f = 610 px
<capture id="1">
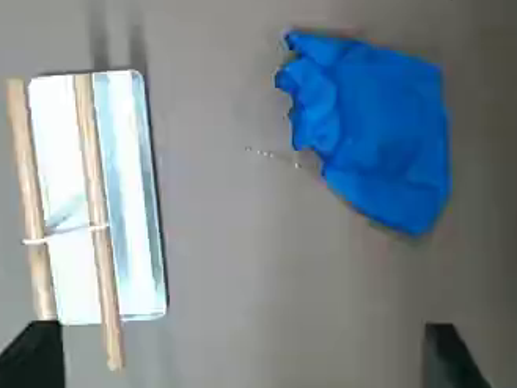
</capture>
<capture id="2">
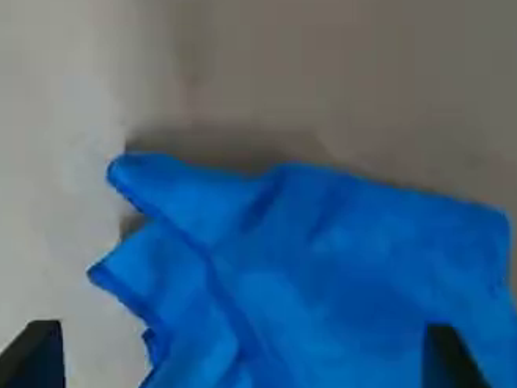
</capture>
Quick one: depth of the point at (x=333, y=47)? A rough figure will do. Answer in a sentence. The point at (x=333, y=47) sits about 215mm away.
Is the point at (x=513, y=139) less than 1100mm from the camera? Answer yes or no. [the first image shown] yes
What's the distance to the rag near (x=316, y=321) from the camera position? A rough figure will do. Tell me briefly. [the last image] Maybe 216mm.
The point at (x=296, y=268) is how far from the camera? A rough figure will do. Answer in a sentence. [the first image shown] That's 603mm.
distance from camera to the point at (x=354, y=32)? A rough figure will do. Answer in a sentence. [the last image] The point at (x=354, y=32) sits about 213mm away.
